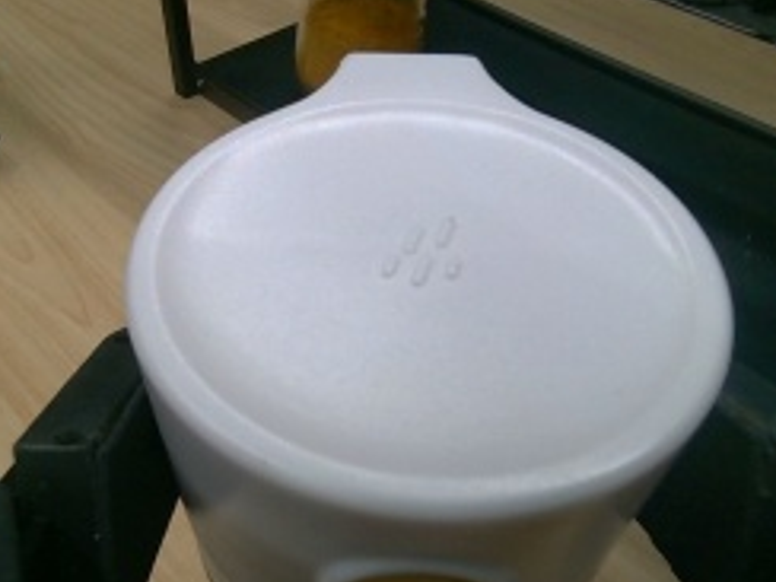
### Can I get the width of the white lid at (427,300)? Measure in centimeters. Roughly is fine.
About 6 cm

